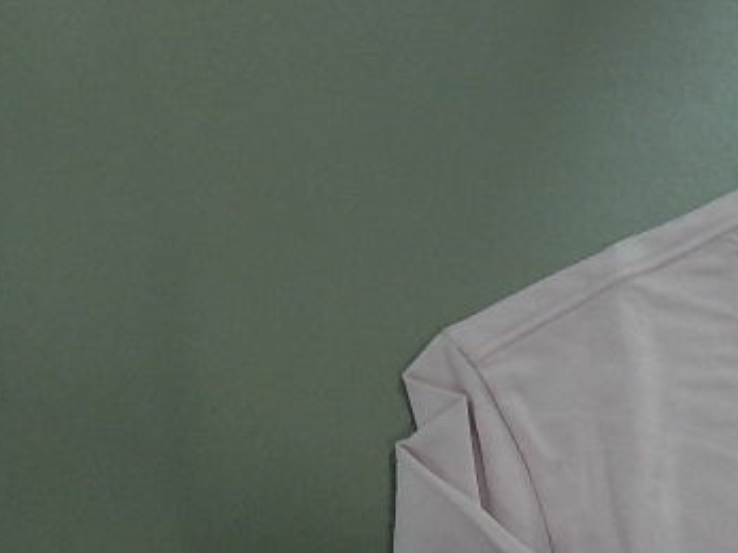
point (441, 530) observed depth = 13 inches
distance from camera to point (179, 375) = 14 inches
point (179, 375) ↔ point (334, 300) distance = 2 inches
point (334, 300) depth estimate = 14 inches
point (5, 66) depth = 15 inches
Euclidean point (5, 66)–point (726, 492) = 12 inches
